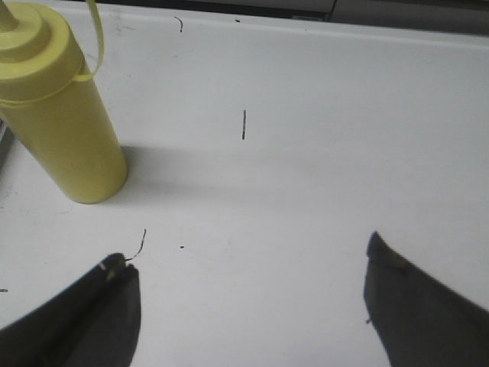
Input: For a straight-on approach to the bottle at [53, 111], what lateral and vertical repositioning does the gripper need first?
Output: 119 millimeters left and 26 millimeters up
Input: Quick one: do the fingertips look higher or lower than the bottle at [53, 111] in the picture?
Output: lower
